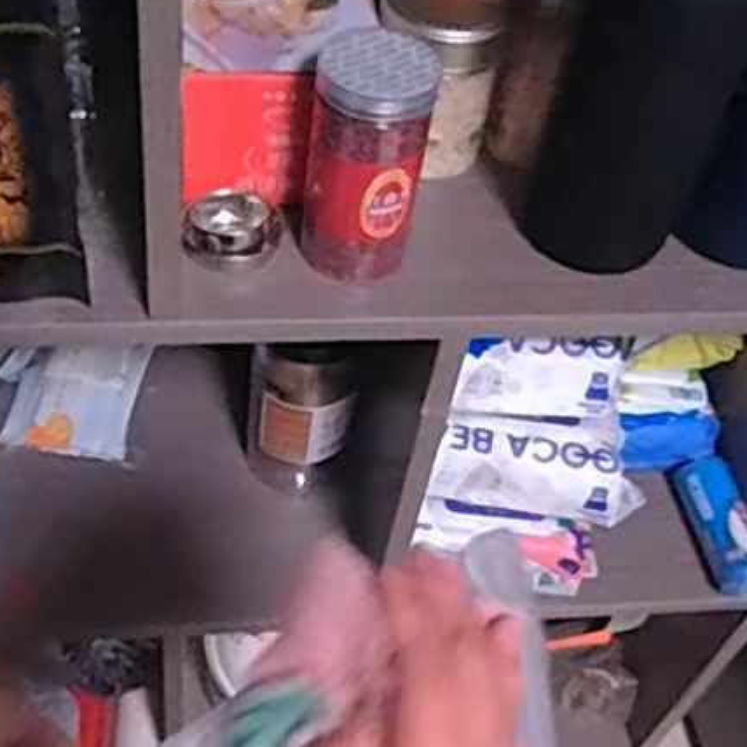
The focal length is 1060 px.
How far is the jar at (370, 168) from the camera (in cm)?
54.2
